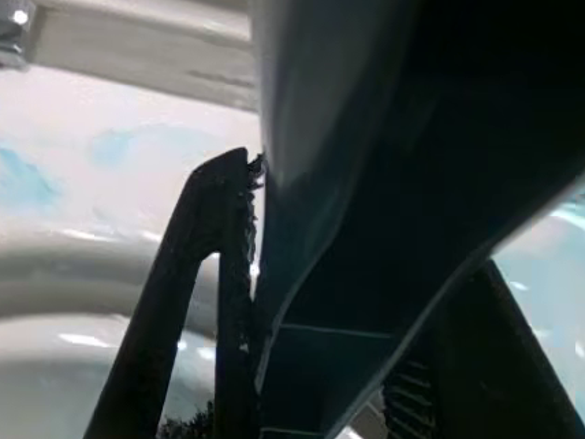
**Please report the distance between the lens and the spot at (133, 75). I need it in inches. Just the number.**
10.6

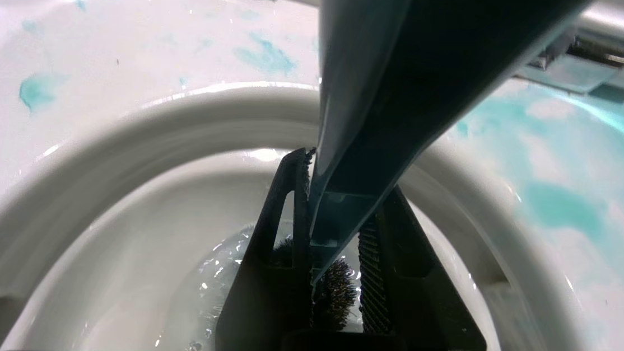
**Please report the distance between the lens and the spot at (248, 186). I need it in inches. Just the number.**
10.1

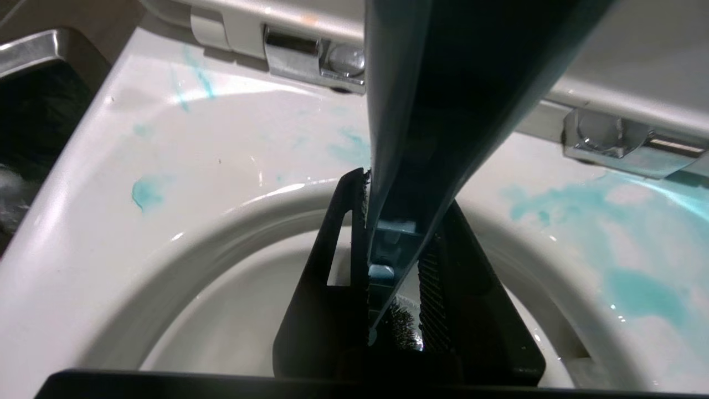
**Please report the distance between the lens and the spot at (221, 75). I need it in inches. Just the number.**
8.3

